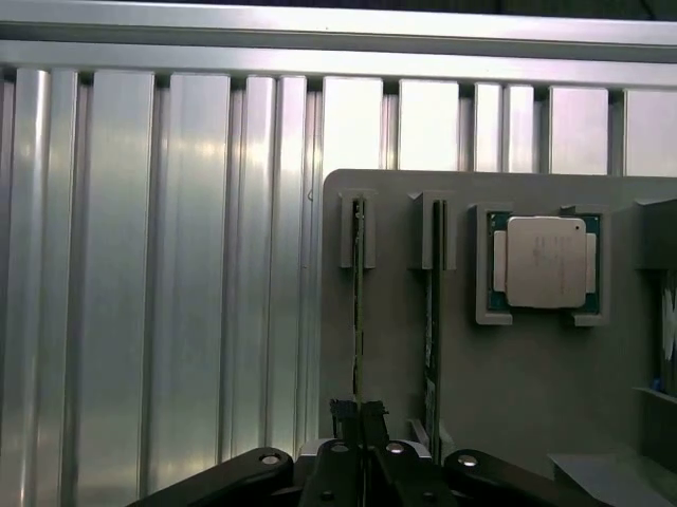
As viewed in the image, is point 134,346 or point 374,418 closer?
point 374,418

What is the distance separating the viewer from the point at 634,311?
209 mm

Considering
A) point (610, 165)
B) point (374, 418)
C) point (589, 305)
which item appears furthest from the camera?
point (610, 165)

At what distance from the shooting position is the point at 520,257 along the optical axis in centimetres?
19.5

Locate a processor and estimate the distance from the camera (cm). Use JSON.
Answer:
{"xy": [546, 262], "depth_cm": 19.5}

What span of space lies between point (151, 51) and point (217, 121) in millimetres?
51

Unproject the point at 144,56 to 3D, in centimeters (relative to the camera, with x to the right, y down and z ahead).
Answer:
(-10.1, -10.5, 21.5)

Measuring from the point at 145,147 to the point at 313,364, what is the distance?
5.58 inches

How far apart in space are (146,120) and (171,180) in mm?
34

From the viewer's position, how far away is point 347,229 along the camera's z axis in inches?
7.45

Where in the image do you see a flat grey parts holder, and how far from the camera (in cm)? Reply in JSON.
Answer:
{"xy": [528, 400], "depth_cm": 20.7}

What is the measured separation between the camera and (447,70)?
0.218m

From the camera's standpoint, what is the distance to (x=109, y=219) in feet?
0.697

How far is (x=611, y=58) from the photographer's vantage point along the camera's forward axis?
0.727 feet

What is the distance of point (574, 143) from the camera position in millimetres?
217

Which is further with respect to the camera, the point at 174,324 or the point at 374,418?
the point at 174,324

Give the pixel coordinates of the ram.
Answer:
(359, 284)

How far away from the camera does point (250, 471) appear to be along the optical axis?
94mm

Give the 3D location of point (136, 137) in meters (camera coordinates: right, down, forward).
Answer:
(-0.104, -0.062, 0.214)

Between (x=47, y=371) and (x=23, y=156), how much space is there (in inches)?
4.38

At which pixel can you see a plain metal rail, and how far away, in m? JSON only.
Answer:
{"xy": [339, 48], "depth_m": 0.219}
